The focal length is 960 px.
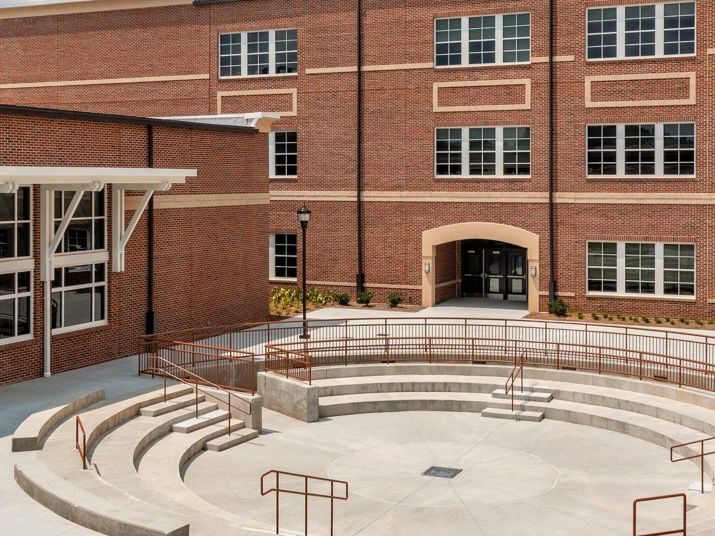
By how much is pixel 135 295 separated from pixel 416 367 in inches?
310

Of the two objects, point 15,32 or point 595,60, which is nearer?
point 595,60

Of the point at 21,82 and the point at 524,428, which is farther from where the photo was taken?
the point at 21,82

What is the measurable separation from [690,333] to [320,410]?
34.5 feet

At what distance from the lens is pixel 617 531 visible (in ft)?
49.7

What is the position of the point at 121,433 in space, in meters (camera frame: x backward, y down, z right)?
(-18.80, 3.18, -4.55)

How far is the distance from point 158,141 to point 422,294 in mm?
13129

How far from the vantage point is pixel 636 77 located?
1304 inches

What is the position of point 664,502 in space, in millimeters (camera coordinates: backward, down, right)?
(-16765, 4032, 5285)

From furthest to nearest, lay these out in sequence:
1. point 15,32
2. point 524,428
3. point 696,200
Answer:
point 15,32 → point 696,200 → point 524,428

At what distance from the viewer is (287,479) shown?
59.6 feet

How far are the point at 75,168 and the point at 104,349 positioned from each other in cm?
601

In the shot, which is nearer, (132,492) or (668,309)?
(132,492)

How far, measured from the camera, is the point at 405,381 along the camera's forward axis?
24450mm

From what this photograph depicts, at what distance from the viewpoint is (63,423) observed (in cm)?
1841

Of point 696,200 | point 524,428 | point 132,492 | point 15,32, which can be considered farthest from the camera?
point 15,32

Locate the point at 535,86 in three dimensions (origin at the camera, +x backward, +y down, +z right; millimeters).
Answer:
(-34440, -6565, 6439)

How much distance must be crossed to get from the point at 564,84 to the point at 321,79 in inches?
371

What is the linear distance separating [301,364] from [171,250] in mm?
5414

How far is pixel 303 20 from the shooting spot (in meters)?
37.5

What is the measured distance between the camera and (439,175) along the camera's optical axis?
3613 cm

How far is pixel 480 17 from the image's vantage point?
35.1m

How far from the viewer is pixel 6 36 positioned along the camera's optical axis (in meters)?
43.1
